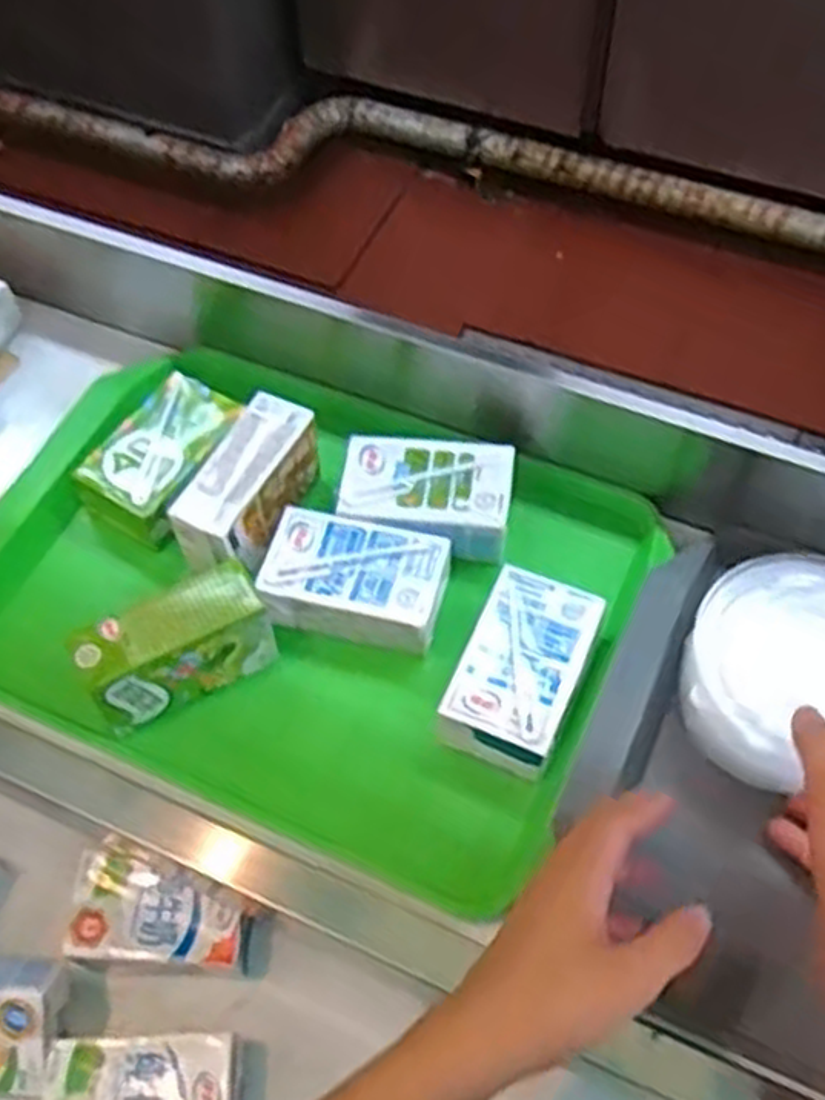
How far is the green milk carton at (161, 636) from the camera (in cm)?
61.0
